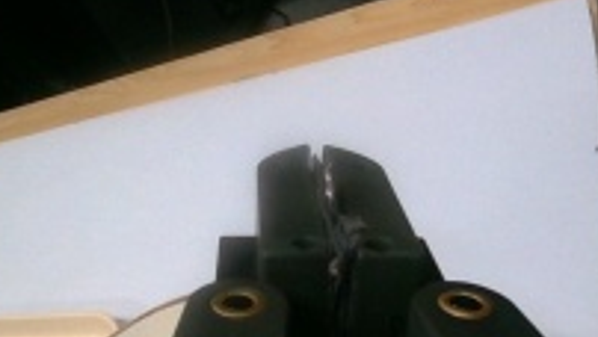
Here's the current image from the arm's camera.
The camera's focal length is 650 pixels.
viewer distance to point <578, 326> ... 228 millimeters
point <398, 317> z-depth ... 81 millimeters
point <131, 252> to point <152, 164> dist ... 86 millimeters
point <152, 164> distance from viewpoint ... 442 millimeters
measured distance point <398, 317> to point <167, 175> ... 354 millimeters
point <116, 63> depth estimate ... 1697 millimeters
